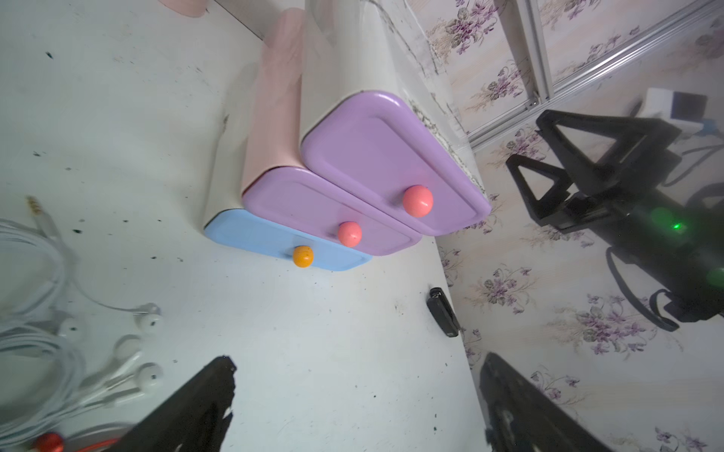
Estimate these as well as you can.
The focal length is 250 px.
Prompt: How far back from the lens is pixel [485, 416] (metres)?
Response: 0.582 m or so.

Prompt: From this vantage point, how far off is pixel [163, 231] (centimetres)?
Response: About 23.0 cm.

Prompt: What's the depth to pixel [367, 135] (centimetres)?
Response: Roughly 15.4 cm from the viewpoint.

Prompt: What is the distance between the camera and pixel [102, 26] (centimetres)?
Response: The depth is 25.4 cm.

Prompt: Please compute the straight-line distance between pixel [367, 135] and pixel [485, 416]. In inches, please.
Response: Best guess: 27.5 in.

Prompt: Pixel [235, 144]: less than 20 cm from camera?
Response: no

